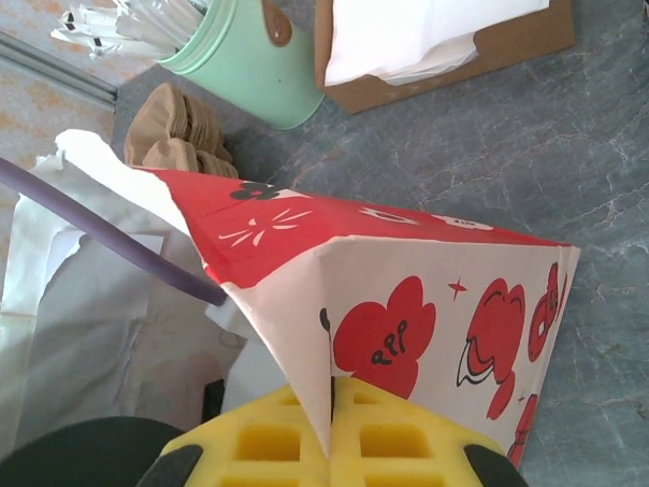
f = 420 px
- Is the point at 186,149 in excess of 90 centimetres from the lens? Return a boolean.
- false
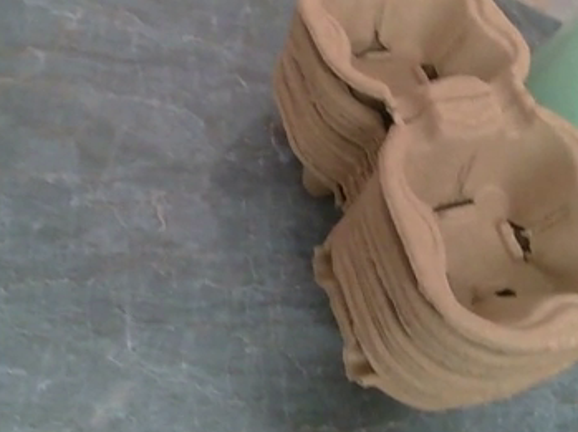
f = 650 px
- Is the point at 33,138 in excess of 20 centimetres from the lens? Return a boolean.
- true
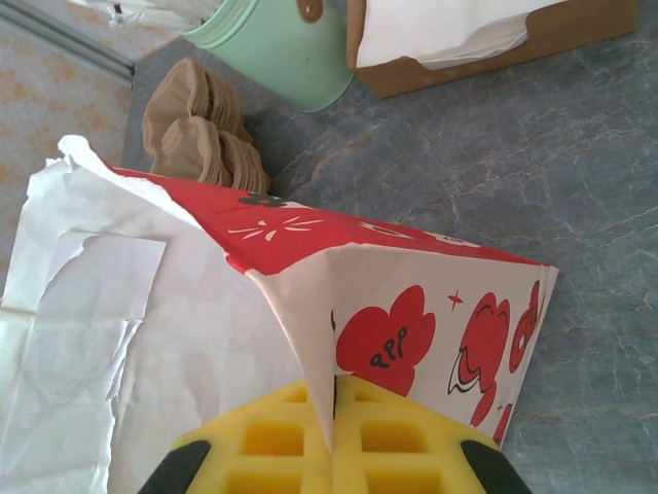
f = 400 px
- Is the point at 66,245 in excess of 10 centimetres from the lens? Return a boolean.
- true
